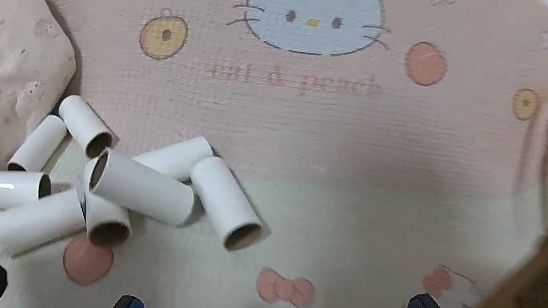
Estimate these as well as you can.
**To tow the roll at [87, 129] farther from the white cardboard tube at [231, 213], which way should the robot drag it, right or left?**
left

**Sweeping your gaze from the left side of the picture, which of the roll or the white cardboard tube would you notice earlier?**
the roll

